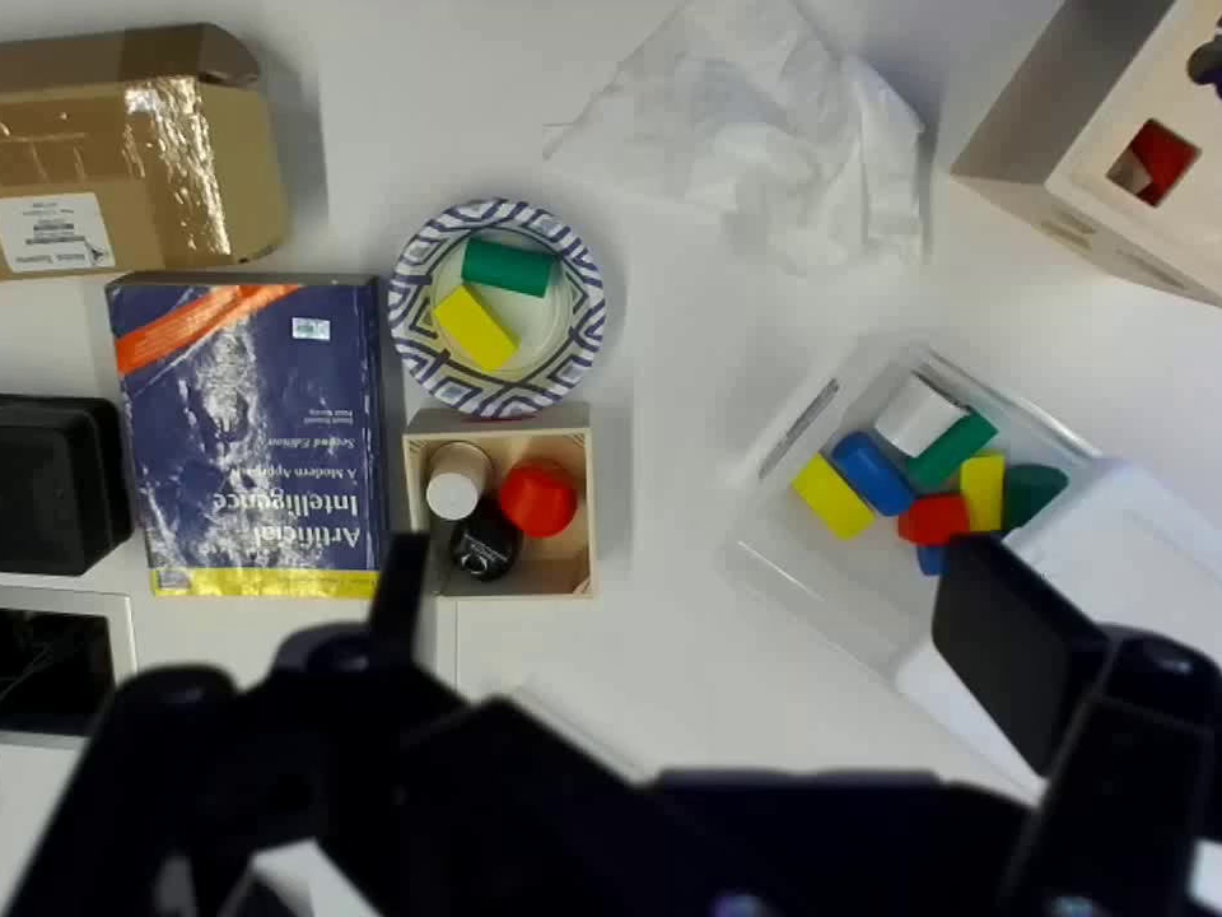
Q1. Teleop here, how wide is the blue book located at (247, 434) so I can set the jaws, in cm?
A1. 19.6 cm

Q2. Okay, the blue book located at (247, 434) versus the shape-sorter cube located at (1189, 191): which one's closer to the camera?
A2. the shape-sorter cube

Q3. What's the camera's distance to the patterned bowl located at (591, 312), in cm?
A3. 64.7 cm

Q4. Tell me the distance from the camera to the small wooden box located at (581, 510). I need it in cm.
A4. 71.7 cm

